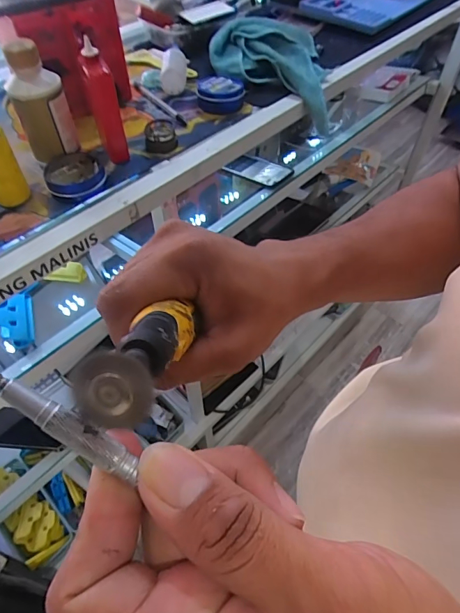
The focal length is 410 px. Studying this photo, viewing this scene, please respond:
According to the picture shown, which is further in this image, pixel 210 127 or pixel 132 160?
pixel 210 127

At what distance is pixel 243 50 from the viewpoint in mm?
565

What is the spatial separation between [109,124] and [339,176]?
2.884 feet

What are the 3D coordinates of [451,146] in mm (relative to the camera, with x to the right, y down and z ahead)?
(1292, -934, 2394)

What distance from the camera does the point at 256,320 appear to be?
21.3 cm

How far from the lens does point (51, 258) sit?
39.7 centimetres

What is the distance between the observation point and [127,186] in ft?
1.466

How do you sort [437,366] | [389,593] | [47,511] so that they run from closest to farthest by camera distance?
1. [389,593]
2. [437,366]
3. [47,511]

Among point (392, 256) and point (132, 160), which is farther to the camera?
point (132, 160)

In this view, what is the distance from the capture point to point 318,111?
57.7cm

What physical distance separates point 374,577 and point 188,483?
0.177 feet

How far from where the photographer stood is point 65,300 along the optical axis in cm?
88.9

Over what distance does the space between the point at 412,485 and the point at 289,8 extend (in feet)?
2.621

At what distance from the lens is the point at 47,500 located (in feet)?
2.851

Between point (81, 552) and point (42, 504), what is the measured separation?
91.0 cm

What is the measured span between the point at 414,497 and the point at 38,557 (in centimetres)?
86.2

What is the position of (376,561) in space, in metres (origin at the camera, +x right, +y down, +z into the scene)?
(0.039, 0.068, 0.109)

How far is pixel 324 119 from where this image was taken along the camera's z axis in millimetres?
586

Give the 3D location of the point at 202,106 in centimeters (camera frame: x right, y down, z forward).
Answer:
(-3.6, -26.2, 53.5)

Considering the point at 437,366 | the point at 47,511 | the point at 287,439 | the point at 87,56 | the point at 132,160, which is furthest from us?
the point at 287,439

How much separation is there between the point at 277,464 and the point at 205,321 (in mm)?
1203

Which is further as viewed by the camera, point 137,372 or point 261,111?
point 261,111

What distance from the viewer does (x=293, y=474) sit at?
1273mm
